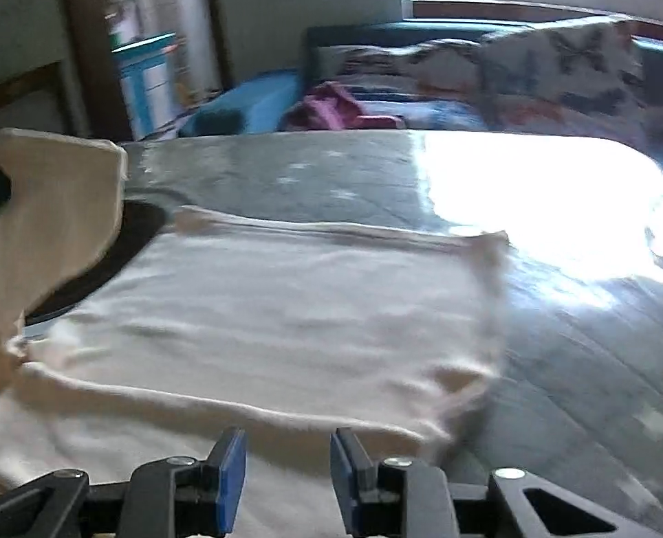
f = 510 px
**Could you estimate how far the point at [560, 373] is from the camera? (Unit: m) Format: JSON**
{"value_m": 0.257}

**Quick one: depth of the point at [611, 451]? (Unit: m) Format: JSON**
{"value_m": 0.206}

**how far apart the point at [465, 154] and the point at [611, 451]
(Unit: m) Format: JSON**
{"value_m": 0.417}

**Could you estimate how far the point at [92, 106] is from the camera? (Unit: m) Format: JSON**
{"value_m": 2.355}

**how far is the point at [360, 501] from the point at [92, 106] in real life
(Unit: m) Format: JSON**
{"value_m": 2.725}

